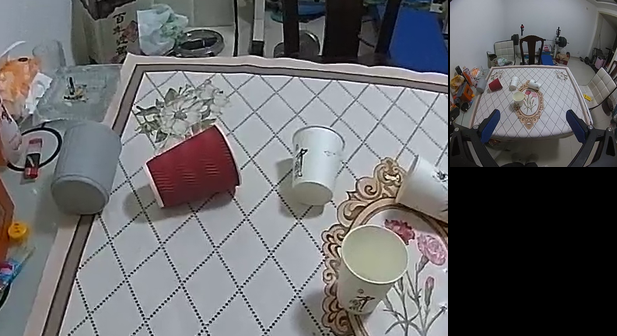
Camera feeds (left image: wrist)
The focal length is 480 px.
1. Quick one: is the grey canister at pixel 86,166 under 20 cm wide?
Yep.
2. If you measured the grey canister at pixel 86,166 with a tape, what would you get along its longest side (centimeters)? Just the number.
13.1
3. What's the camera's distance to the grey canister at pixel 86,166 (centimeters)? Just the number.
60.6
